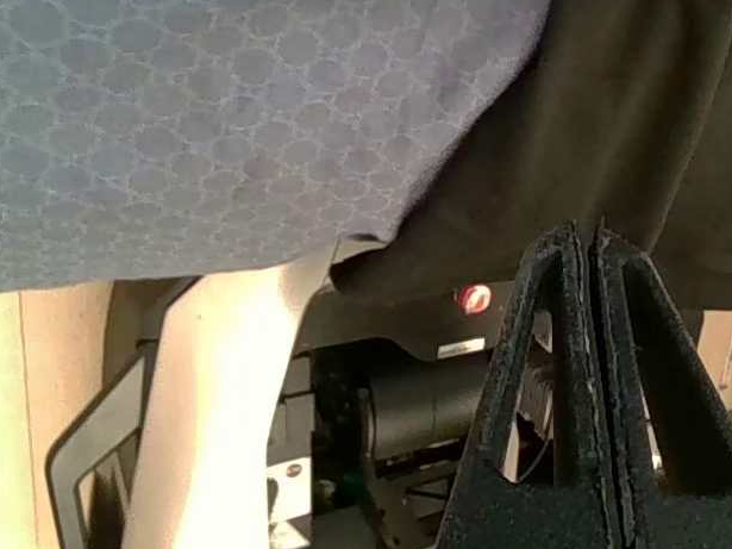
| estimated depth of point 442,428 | 0.620 m. |
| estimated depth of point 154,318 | 0.496 m. |
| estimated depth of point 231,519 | 0.523 m. |
